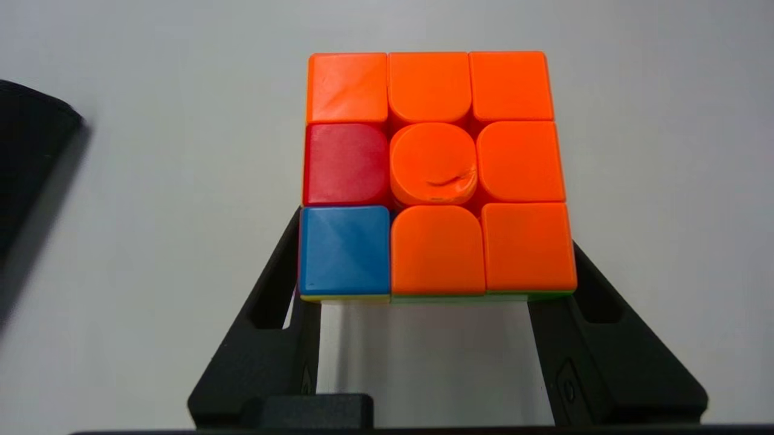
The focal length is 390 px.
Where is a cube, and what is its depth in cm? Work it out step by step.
Position in the image: (345, 231)
Opposite edges: (344, 207), (344, 298)
Apparent span = 298 - 207 = 91 px
Actual span ≈ 2.0 cm
Depth = focal length * actual span / apparent span = 390 * 2.0 / 91 = 8.6 cm
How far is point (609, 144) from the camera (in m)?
0.164
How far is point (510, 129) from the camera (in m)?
0.093
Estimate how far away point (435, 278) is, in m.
0.083
